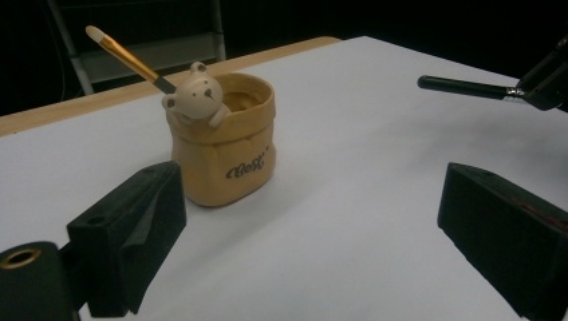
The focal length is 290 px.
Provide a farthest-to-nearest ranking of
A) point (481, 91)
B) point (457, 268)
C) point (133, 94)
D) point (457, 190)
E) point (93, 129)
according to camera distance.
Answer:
point (133, 94) → point (93, 129) → point (481, 91) → point (457, 268) → point (457, 190)

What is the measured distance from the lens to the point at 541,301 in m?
0.063

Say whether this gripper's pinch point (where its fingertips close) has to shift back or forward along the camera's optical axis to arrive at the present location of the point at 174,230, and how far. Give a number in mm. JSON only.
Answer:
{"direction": "back", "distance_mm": 25}

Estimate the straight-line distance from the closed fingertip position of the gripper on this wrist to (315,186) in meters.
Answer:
0.134

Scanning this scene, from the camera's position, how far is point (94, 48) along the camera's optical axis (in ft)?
4.546

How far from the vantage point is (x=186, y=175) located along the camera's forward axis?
0.210m

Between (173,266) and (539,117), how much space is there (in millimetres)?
434

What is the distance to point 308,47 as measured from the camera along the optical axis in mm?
594

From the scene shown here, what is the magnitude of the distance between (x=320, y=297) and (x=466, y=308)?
0.280 ft

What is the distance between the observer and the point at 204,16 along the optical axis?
5.377 feet

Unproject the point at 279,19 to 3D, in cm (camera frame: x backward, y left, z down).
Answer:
(-217.0, 4.1, -106.5)

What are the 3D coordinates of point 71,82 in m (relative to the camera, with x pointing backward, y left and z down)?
(-1.405, 1.038, -0.386)

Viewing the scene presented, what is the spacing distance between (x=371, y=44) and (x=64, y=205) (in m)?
0.554

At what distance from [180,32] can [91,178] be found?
1593 millimetres

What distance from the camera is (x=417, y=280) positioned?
0.181 metres

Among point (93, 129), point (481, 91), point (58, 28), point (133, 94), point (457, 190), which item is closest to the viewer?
point (457, 190)

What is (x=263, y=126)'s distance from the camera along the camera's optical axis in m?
0.205

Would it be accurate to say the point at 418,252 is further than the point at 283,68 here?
No

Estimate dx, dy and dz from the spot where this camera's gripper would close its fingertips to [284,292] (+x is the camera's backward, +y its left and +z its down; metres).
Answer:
(-0.059, 0.010, 0.071)

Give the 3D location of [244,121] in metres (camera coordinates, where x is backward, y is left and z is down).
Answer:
(-0.191, 0.026, -0.026)

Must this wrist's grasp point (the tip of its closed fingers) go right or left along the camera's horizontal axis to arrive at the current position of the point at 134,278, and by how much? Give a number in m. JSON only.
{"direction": "left", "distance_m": 0.045}

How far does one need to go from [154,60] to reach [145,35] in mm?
136

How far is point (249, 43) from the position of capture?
2.130 meters

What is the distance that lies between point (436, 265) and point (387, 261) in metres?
0.031

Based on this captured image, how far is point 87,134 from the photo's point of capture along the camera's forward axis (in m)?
0.298

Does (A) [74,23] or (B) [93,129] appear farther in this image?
(A) [74,23]

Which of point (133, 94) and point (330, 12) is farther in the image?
point (330, 12)
